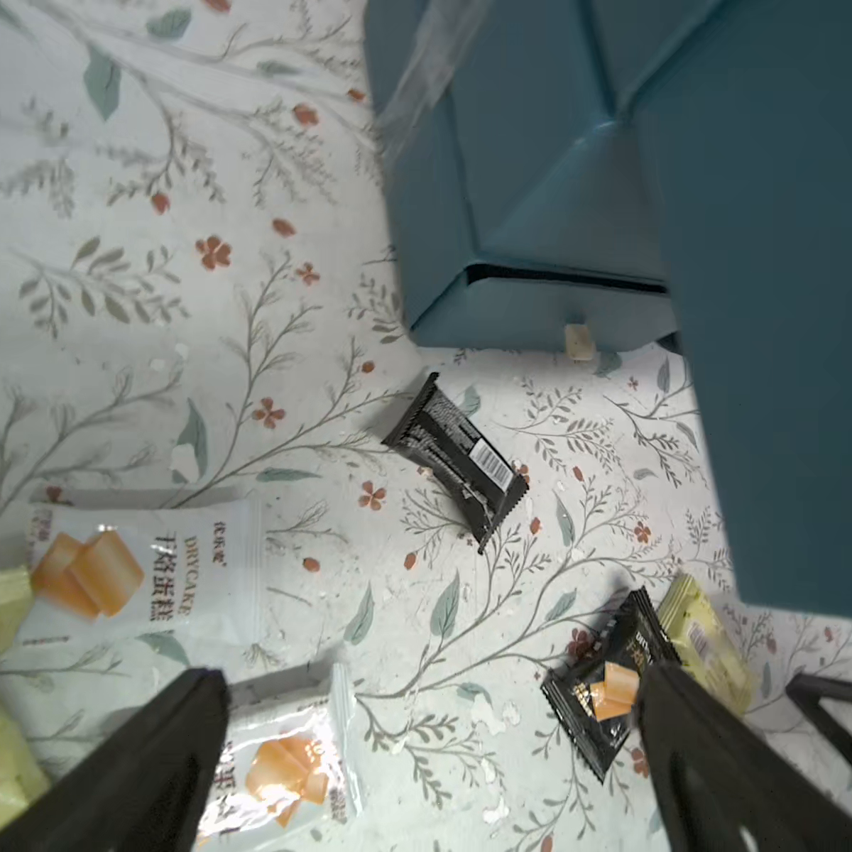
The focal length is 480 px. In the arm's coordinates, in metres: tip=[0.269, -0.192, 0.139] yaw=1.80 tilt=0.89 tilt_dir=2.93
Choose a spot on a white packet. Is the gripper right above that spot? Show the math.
White packet: at (134, 572)
Going straight down, the gripper lands at: (302, 634)
Gap right in the image ≈ -0.065 m
Gap up in the image ≈ 0.023 m
Image right, in the arm's axes = (cos(yaw), sin(yaw)) = (cos(1.80), sin(1.80)) = (-0.227, 0.974)
Image up, in the arm's axes = (-sin(yaw), cos(yaw)) = (-0.974, -0.227)
Move = gap right * image right + gap up * image up = -0.065 * (-0.227, 0.974) + 0.023 * (-0.974, -0.227) = (-0.008, -0.069) m
Goal = tip + move = (0.269, -0.192) + (-0.008, -0.069) = (0.261, -0.261) m
Length of the move = sqrt((-0.008)^2 + (-0.069)^2) = 0.069 m
Lined up (within 0.02 m)? 0.069 >= 0.02, so no
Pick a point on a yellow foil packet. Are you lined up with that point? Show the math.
Yellow foil packet: at (712, 658)
Going straight down, the gripper lands at: (302, 634)
Gap right in the image ≈ 0.250 m
Gap up in the image ≈ -0.022 m
Image right, in the arm's axes = (cos(yaw), sin(yaw)) = (cos(1.80), sin(1.80)) = (-0.227, 0.974)
Image up, in the arm's axes = (-sin(yaw), cos(yaw)) = (-0.974, -0.227)
Move = gap right * image right + gap up * image up = 0.250 * (-0.227, 0.974) + (-0.022) * (-0.974, -0.227) = (-0.035, 0.248) m
Goal = tip + move = (0.269, -0.192) + (-0.035, 0.248) = (0.234, 0.056) m
Length of the move = sqrt((-0.035)^2 + 0.248^2) = 0.250 m
Lined up (within 0.02 m)? 0.250 >= 0.02, so no
